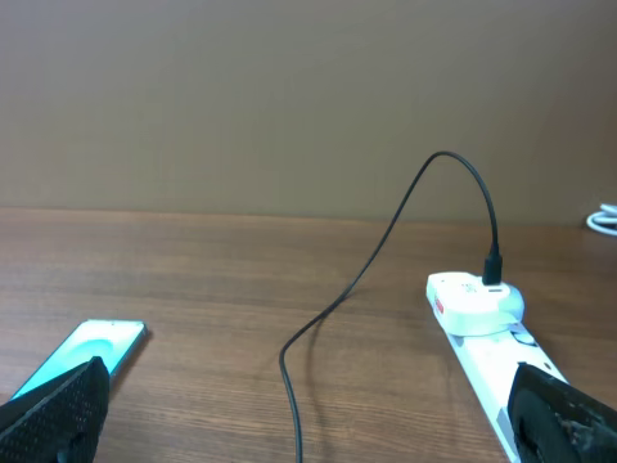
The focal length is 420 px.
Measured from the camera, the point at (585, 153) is 56.8cm away.
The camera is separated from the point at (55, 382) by 7.9cm.
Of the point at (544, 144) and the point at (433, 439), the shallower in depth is the point at (433, 439).
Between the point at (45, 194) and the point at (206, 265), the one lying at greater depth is the point at (45, 194).
